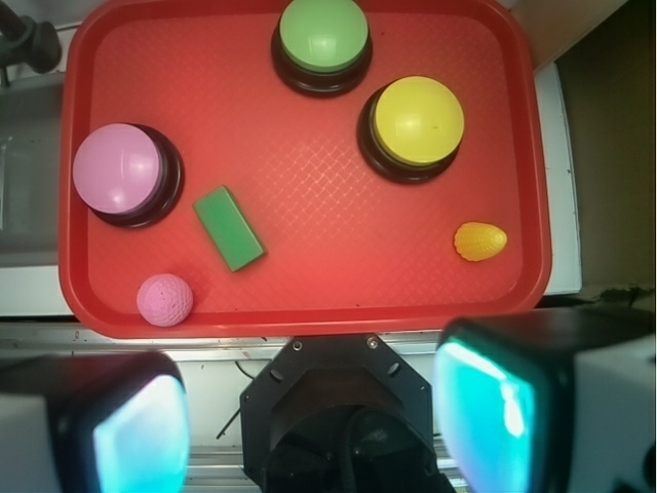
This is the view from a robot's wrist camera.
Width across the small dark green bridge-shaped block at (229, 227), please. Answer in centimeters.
2.9 centimeters

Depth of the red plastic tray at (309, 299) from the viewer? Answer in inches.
10.9 inches

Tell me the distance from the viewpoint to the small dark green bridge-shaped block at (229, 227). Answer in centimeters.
24.7 centimeters

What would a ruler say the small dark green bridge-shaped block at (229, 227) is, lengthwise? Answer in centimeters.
5.9 centimeters

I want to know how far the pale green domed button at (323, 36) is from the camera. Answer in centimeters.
24.9 centimeters

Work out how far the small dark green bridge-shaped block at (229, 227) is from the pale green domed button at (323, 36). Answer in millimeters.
160 millimeters

